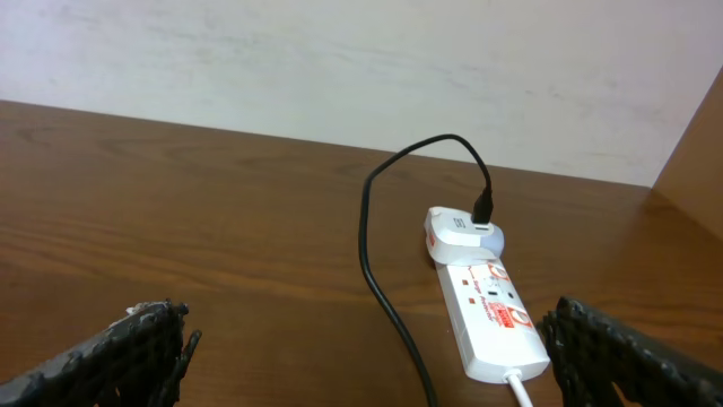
How far does the point at (x=549, y=258) lie from the point of view of this shot in inches? Number only.
=> 16.4
Report the depth value at the socket at (x=488, y=308). I need it in inches. Number only.
=> 11.6
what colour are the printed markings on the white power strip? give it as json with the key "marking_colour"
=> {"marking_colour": "red"}
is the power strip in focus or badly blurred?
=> mostly in focus
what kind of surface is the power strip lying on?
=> it's lying on a brown surface with a wood grain look.
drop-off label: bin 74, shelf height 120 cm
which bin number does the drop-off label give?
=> the label gives bin 74.
